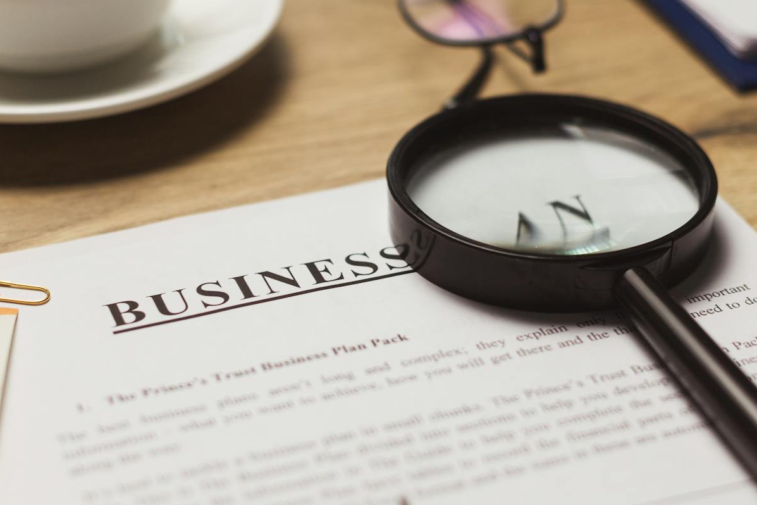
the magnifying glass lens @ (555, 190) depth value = 38.4 cm
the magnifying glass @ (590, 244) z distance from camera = 36.8 cm
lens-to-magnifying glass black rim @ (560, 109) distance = 40.1 cm
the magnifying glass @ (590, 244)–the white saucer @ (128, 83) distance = 14.8 cm
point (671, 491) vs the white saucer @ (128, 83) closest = point (671, 491)
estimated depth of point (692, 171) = 38.1 cm
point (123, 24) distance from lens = 43.5 cm
